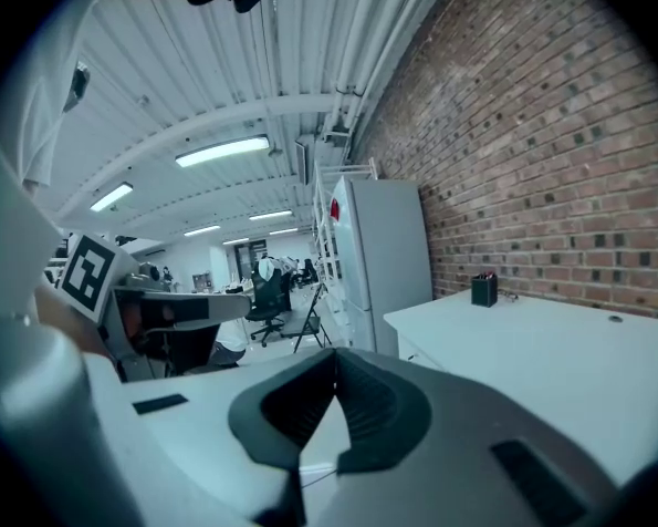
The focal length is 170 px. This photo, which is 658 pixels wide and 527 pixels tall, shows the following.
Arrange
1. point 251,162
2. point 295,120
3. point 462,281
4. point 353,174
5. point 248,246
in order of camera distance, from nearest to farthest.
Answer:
point 462,281 < point 353,174 < point 295,120 < point 251,162 < point 248,246

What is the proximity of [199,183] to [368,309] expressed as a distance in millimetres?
3694

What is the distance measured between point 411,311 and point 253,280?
2400mm

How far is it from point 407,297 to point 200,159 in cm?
268.1

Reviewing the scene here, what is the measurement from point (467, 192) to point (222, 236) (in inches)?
185.88

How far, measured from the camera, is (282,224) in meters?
4.031

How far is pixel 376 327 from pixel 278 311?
5.103 feet

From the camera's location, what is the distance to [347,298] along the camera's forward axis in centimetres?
136.0

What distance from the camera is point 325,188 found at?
1.747m

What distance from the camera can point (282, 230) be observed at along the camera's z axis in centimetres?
415.1

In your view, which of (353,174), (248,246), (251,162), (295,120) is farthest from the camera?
(248,246)

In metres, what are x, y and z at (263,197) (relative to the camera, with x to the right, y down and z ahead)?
(-1.527, -1.528, 3.622)

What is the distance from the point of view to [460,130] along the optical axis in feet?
2.008

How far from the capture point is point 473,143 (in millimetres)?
571

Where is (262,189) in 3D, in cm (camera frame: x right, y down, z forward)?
(-141.9, -155.9, 326.9)

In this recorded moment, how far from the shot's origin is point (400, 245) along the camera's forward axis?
3.353 feet

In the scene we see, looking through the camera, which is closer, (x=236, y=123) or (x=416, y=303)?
(x=416, y=303)

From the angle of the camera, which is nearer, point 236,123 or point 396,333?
point 396,333

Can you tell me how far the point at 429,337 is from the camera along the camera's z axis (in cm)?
46.8

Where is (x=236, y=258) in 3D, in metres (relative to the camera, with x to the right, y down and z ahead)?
(-2.394, -0.126, 4.019)

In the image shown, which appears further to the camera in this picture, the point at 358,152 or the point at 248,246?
the point at 248,246

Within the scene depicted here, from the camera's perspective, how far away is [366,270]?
3.251 feet

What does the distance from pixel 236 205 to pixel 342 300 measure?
12.074 ft
